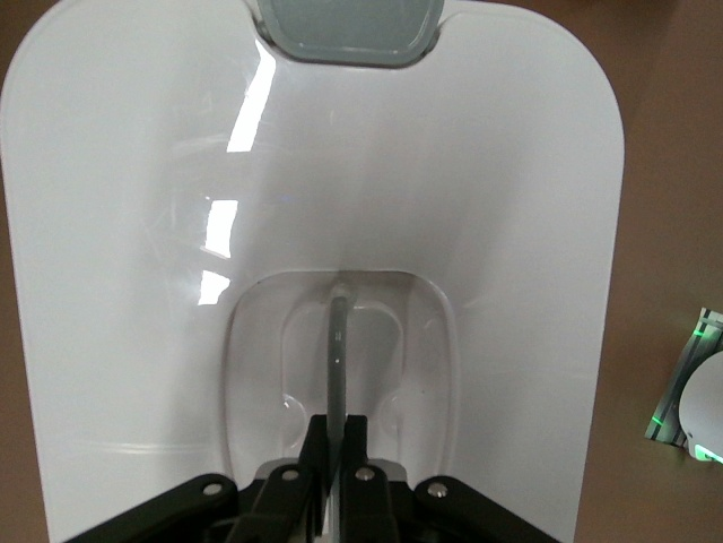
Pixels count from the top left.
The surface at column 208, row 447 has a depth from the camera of 18.7 cm.
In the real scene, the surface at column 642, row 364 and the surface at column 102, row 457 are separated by 61.1 cm, point to point.
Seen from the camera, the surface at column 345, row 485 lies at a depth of 11.3 cm.
